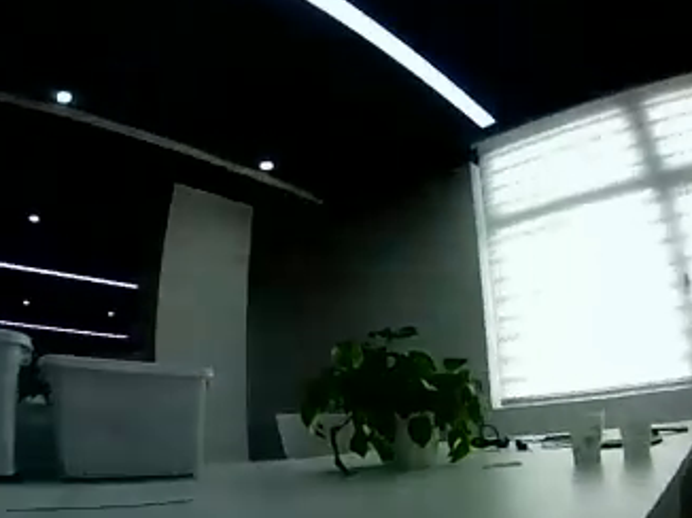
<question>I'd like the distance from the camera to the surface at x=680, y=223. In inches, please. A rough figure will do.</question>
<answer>approximately 74 in</answer>
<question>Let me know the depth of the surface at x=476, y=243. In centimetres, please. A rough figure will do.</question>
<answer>approximately 283 cm</answer>
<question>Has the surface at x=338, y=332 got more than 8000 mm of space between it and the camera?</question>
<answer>no</answer>
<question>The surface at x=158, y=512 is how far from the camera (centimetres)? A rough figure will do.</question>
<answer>approximately 48 cm</answer>
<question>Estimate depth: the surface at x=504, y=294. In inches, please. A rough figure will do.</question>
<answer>approximately 103 in</answer>
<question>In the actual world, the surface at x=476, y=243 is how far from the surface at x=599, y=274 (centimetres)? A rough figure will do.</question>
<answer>approximately 86 cm</answer>
